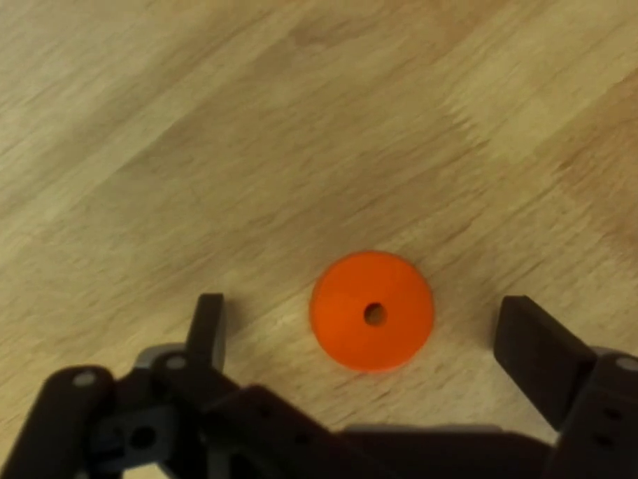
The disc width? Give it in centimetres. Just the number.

3.7

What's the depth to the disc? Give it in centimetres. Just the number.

15.4

